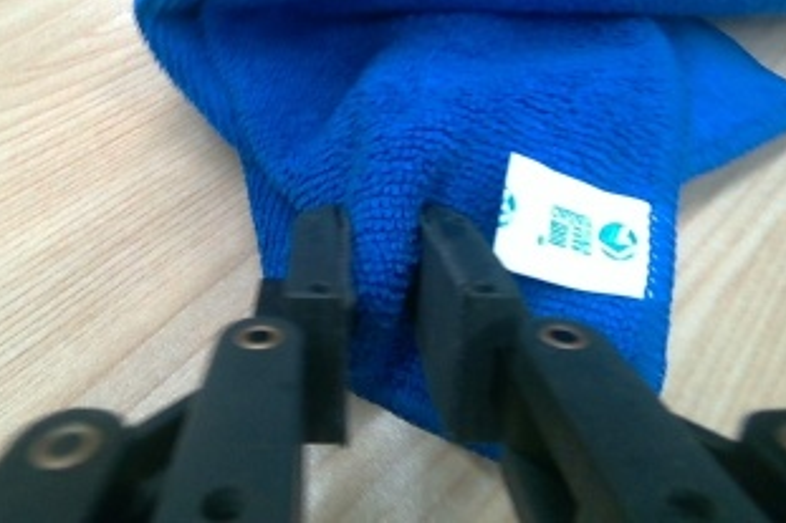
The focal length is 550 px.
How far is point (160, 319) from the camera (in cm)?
12.5
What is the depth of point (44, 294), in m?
0.130
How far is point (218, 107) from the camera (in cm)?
12.7
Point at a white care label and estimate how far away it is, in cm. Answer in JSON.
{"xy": [572, 233], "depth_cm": 9.1}
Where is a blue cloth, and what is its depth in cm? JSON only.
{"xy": [393, 49], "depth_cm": 11.9}
